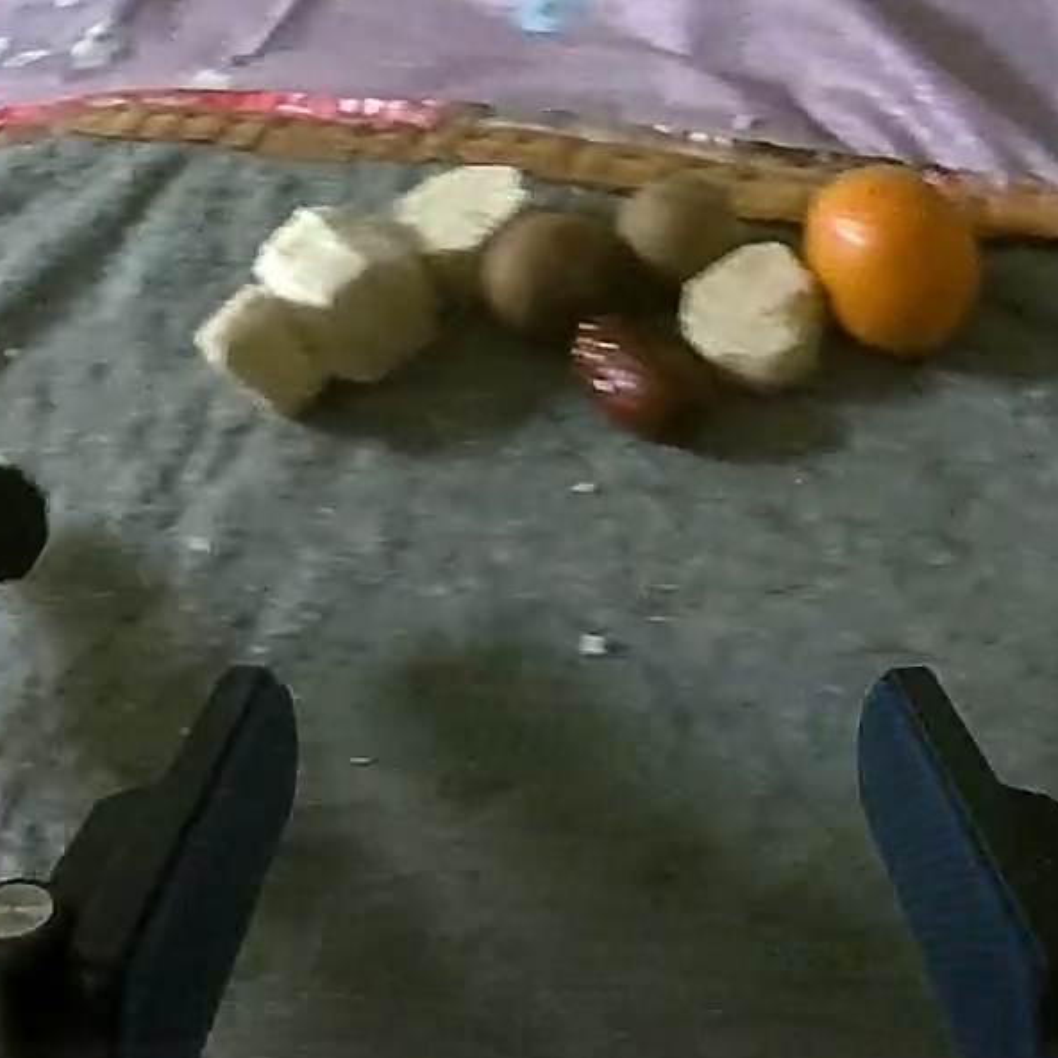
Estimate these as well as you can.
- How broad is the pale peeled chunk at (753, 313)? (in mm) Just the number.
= 24
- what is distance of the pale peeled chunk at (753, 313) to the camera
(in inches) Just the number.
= 7.5
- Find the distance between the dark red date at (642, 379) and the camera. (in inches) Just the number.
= 7.4
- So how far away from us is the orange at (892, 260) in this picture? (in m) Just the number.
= 0.177
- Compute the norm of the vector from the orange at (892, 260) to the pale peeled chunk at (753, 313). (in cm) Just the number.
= 2.6
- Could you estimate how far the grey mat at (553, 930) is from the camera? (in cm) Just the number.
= 14.1
